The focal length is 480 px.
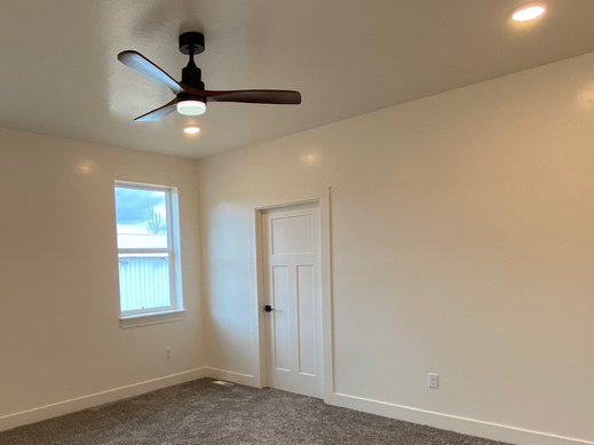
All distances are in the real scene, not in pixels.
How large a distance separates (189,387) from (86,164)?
2.53 metres

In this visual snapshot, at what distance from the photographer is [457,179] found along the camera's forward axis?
3.94 m

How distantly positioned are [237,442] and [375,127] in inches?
108

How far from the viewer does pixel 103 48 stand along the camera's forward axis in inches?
106

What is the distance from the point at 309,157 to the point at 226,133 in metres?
0.80

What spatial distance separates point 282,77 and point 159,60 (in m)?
0.85

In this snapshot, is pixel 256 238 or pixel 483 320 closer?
pixel 483 320

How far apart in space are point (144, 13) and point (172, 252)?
3205 millimetres

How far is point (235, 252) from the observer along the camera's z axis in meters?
5.19

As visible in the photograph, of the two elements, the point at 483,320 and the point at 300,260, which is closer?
the point at 483,320

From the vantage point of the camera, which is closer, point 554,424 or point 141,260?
point 554,424

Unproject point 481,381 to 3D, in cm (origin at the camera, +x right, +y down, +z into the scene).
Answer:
(131, 119, 374)

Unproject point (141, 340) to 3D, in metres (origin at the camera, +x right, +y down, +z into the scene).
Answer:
(-1.63, 1.23, 4.73)

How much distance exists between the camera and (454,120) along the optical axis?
13.0ft

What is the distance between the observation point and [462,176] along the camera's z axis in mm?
3919

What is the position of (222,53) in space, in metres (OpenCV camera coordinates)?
(-0.46, -0.95, 2.92)

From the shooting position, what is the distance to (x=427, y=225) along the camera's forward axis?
4037 millimetres

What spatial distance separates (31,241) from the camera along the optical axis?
3.89 m

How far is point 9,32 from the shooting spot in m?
2.40

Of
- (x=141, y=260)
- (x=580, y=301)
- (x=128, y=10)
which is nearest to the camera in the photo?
(x=128, y=10)

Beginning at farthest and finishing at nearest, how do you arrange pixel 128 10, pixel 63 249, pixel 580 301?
pixel 63 249, pixel 580 301, pixel 128 10

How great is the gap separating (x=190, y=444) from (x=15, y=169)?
2.72 metres

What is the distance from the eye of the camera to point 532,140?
12.1 ft
